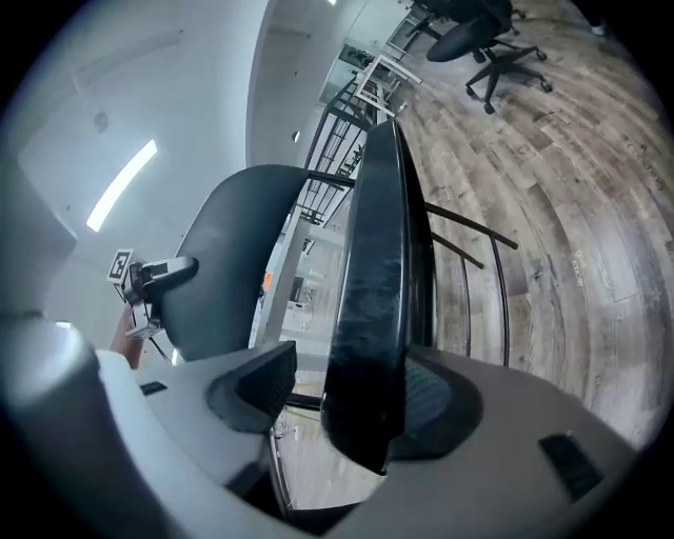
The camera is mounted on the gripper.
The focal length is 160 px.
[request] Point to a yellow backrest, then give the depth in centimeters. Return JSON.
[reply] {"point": null, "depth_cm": null}
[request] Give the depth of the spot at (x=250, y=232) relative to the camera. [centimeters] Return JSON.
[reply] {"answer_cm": 24.4}
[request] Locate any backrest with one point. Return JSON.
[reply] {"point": [228, 263]}
